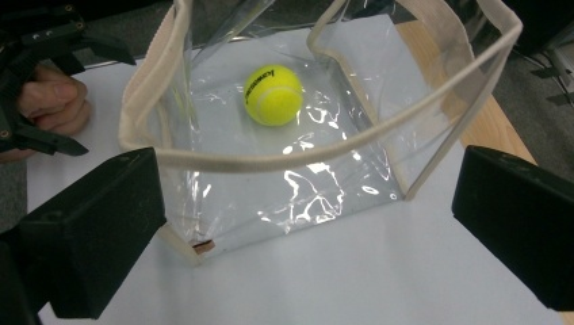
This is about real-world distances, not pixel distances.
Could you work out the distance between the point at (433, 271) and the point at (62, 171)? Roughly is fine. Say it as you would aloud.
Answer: four hundred twenty millimetres
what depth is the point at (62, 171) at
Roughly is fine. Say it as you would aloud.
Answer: three hundred twenty-seven millimetres
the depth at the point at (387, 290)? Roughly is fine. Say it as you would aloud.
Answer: three hundred millimetres
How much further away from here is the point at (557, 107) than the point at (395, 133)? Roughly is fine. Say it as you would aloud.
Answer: eight hundred fifty-six millimetres
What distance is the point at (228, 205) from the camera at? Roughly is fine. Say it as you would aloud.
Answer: three hundred twenty-four millimetres
